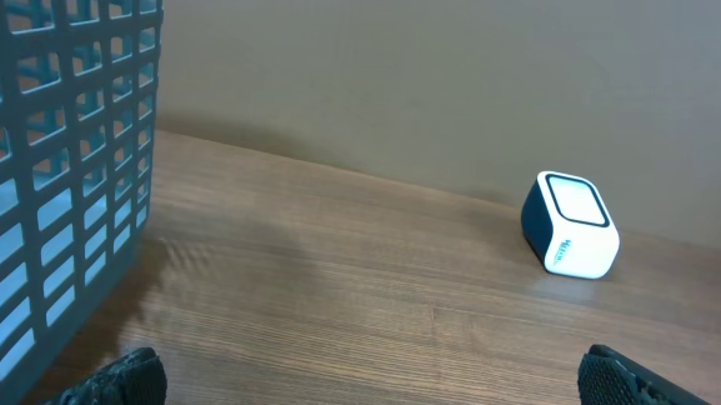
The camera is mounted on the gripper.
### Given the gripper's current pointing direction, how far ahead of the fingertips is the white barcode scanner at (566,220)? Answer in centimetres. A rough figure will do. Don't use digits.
Thirty-six centimetres.

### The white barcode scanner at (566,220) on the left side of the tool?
No.

